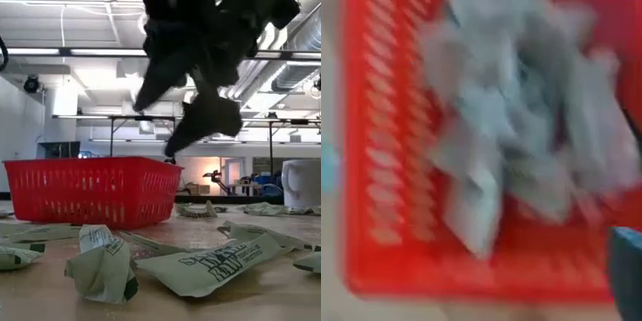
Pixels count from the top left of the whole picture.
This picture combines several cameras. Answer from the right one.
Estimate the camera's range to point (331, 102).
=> 23.4 centimetres
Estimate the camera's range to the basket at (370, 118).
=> 17.2 centimetres
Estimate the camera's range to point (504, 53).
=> 17.8 centimetres
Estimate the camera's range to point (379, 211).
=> 16.7 centimetres
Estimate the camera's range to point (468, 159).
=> 18.3 centimetres
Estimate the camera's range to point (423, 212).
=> 18.8 centimetres
